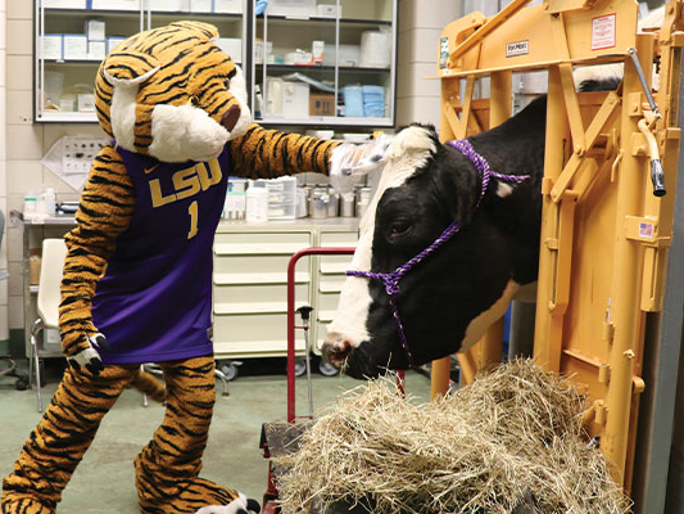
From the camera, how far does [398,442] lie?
199cm

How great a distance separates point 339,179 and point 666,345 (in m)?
1.11

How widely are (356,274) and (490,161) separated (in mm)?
466

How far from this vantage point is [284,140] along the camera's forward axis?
3109 millimetres

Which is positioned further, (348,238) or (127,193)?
(348,238)

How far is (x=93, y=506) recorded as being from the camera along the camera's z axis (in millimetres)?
3685

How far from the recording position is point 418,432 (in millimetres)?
2022

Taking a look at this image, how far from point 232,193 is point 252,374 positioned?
1121 mm

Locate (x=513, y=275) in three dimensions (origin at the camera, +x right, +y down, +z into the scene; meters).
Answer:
(0.47, 0.05, 2.54)

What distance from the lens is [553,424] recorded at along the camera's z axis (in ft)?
7.64

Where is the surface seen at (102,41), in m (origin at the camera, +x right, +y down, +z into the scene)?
(-1.44, -1.29, 5.56)

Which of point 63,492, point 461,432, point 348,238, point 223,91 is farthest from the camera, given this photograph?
point 348,238

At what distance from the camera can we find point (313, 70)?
19.7 feet

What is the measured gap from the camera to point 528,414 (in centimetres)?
227

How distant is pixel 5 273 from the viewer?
5.26 metres

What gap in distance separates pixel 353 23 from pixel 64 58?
71.4 inches

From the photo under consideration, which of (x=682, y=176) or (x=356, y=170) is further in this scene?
(x=356, y=170)

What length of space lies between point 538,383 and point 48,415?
1693 millimetres

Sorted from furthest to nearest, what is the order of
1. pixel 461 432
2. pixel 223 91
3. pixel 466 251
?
1. pixel 223 91
2. pixel 466 251
3. pixel 461 432

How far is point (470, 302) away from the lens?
2.47m

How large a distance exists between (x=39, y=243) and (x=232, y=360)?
4.58ft

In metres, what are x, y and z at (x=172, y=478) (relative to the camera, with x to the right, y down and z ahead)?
(-0.61, 0.80, 3.35)

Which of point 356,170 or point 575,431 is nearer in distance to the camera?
point 575,431
